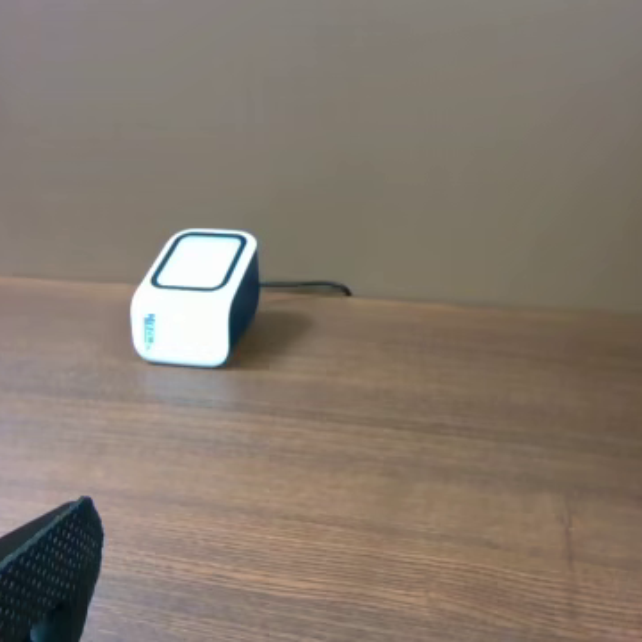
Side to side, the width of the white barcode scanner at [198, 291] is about 10.8 centimetres.
